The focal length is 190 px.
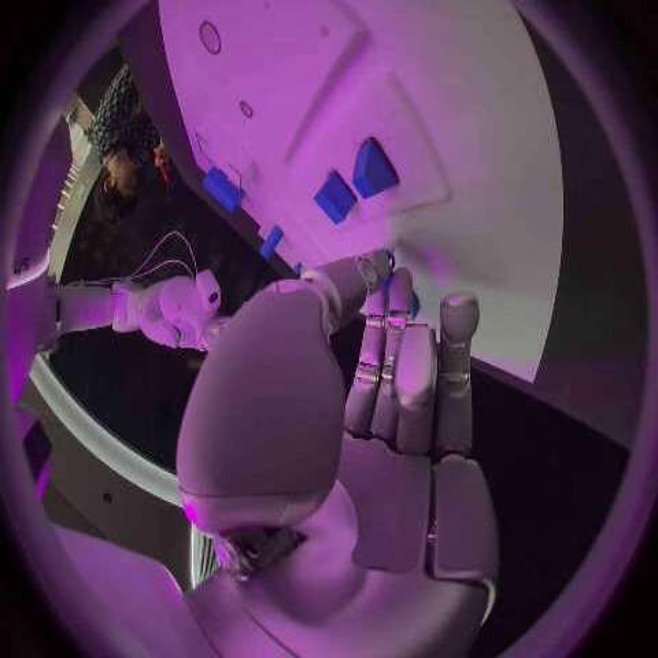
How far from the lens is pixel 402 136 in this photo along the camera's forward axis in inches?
2.38

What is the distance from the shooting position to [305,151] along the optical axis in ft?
0.334

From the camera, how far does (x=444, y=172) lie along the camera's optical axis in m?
0.062

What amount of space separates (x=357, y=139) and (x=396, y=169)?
0.076 feet

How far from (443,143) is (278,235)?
212 mm

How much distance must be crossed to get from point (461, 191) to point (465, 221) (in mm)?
15

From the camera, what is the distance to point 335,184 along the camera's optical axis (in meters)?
0.101

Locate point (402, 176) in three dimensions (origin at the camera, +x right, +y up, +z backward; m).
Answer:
(0.035, 0.060, -0.077)

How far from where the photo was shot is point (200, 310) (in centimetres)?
29.3

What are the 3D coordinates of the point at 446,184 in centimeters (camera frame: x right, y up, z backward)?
(5.2, 5.3, -6.6)

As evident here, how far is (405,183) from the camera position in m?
0.079

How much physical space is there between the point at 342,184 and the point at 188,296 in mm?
324

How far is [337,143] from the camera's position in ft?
0.272

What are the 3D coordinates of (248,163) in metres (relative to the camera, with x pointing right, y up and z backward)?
(-0.080, 0.129, -0.144)

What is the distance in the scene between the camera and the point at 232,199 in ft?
0.729

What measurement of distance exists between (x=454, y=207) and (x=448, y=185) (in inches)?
0.43

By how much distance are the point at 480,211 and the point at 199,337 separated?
0.399 meters

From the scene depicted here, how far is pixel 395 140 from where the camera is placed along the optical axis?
64 millimetres
